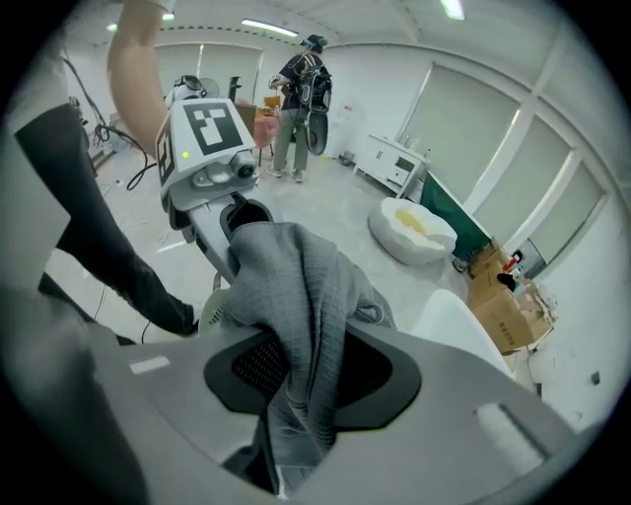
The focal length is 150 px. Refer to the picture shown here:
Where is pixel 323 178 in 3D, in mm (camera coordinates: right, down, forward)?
(114, -969, 1985)

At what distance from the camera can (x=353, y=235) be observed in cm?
125.3

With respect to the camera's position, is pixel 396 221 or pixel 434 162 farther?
pixel 434 162

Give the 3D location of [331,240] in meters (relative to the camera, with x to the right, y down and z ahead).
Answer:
(0.123, -0.052, 1.137)

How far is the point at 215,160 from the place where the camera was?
4.39 inches

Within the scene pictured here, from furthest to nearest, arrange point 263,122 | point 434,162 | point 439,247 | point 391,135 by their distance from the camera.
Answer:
point 391,135, point 434,162, point 263,122, point 439,247

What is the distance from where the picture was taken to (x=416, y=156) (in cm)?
161.2

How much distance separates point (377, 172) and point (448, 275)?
177.9cm

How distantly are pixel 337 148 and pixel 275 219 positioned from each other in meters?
3.34

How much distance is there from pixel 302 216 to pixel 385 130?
2.43 meters

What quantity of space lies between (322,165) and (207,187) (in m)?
2.67

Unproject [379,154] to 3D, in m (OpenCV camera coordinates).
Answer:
(0.976, -1.428, 1.986)

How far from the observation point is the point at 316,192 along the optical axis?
162.2 cm

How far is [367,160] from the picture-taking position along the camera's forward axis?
216.1cm

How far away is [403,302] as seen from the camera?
35.58 inches

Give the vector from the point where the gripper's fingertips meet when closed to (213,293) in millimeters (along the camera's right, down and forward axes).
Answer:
(-302, 87, 282)

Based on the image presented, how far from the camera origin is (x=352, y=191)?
1910 mm

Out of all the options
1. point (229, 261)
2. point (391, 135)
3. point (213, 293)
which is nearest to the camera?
point (229, 261)

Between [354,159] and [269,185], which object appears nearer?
[269,185]

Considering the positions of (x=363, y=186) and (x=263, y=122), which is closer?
(x=263, y=122)

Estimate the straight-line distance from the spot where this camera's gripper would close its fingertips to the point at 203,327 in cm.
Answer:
41.4

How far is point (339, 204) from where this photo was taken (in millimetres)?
1561

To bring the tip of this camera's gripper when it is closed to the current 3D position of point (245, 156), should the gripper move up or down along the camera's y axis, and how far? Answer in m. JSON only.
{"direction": "up", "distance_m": 0.146}

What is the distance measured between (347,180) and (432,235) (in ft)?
4.80

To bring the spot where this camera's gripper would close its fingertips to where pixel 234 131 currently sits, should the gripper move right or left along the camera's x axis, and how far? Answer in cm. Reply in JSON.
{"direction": "left", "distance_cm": 7.6}

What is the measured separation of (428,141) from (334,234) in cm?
234.4

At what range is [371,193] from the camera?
2.06 m
